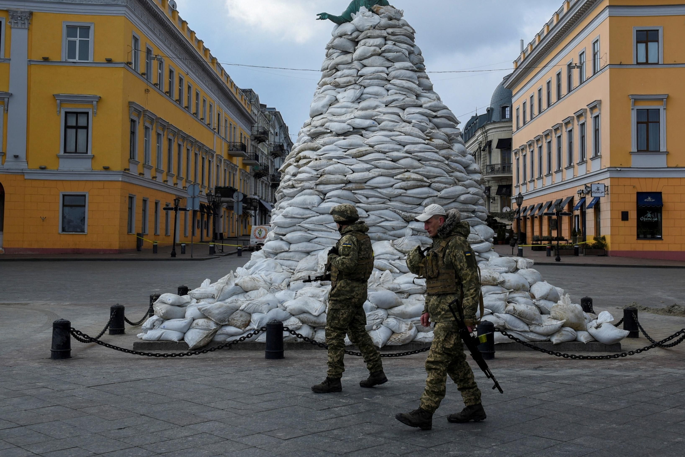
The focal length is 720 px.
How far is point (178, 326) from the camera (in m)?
7.516
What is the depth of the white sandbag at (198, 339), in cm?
736.3
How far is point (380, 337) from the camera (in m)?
7.281
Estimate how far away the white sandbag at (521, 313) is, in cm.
760.9
